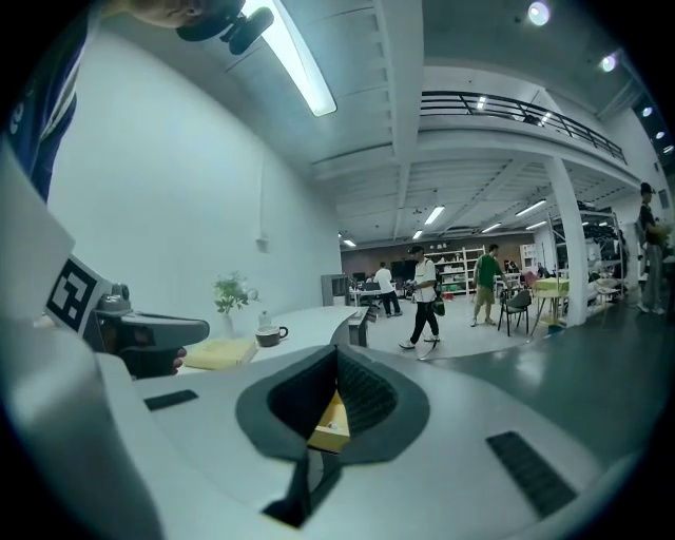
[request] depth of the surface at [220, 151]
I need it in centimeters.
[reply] Close to 69.0 centimeters.
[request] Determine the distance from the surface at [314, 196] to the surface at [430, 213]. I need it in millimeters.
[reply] It comes to 2706 millimeters.
